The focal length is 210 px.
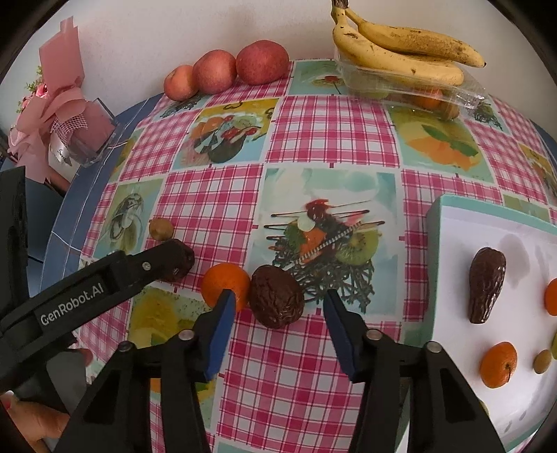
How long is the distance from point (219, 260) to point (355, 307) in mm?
112

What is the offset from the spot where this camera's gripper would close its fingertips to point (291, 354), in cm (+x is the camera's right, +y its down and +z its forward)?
(0.9, 4.4, 0.6)

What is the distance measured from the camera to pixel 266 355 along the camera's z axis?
0.139 meters

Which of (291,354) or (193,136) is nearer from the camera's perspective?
(291,354)

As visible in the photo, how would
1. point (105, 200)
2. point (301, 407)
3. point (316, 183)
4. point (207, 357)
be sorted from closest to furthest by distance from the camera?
point (207, 357), point (301, 407), point (316, 183), point (105, 200)

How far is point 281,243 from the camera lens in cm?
16.6

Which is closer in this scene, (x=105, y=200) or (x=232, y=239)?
(x=232, y=239)

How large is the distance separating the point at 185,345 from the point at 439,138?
266mm

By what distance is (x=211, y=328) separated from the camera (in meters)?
0.079

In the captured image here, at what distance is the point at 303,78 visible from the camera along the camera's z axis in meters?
0.246

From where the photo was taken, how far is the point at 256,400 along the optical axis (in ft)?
0.416

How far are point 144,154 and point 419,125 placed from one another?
0.364 m

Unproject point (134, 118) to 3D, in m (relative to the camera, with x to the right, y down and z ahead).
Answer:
(-0.321, -0.271, 0.344)

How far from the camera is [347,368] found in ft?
0.216

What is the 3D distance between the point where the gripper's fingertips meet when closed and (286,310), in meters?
0.009

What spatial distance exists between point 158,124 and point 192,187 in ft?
0.632

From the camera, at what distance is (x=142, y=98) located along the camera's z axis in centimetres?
37.0

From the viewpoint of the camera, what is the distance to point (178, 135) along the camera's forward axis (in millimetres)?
248

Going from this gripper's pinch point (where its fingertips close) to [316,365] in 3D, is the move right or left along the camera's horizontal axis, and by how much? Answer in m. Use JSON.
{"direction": "right", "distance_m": 0.026}

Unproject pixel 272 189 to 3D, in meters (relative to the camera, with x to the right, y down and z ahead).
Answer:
(-0.005, -0.043, 0.182)

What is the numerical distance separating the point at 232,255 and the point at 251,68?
25.4 centimetres

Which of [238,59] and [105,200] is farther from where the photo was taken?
[105,200]

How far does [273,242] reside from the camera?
0.167 meters

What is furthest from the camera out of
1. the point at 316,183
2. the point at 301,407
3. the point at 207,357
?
the point at 316,183

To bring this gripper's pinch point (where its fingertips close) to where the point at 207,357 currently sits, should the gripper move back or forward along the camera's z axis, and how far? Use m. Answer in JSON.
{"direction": "back", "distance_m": 0.066}

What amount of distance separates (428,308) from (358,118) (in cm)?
19.1

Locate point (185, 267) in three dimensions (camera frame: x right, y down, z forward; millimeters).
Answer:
(-73, 22, 157)
